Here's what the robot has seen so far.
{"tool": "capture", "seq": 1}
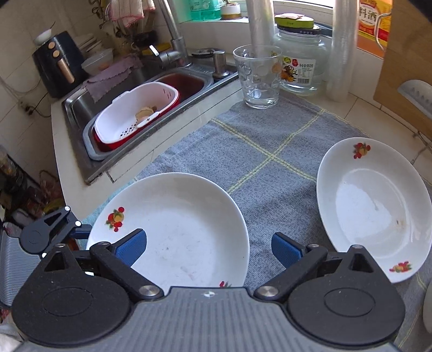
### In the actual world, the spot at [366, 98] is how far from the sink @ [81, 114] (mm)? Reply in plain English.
Straight line: 926 mm.

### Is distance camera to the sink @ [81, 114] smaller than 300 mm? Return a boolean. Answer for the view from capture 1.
false

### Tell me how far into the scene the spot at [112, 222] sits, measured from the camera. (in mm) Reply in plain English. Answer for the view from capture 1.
223 mm.

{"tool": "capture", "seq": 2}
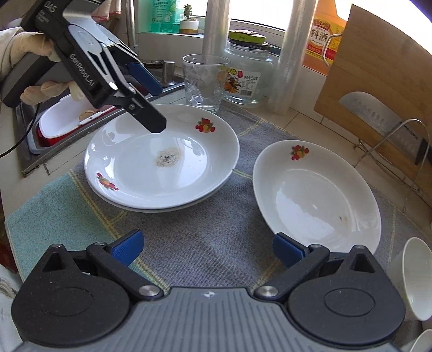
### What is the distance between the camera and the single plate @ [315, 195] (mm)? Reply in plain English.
It's about 235 mm away.

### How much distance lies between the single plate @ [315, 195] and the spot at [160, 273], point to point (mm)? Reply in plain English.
Around 206 mm.

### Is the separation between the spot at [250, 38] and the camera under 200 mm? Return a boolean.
false

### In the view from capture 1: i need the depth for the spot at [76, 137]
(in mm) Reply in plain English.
It's 410 mm away.

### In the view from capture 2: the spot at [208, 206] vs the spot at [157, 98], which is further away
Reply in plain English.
The farther one is the spot at [157, 98].

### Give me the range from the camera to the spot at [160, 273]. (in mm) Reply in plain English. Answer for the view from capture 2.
That's 161 mm.

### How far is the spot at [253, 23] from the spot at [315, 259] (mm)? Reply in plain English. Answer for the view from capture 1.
431 mm or so.

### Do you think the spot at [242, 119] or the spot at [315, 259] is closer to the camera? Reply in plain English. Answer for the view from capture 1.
Going with the spot at [315, 259].

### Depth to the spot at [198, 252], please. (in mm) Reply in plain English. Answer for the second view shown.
I'd estimate 178 mm.

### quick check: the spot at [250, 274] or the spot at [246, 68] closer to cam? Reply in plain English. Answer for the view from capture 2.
The spot at [250, 274] is the nearer one.

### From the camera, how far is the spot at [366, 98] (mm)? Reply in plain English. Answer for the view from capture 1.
Roughly 291 mm.

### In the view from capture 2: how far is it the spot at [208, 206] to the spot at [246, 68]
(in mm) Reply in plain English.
Roughly 271 mm in a straight line.

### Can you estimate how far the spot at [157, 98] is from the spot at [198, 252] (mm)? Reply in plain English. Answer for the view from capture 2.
That's roughly 329 mm.

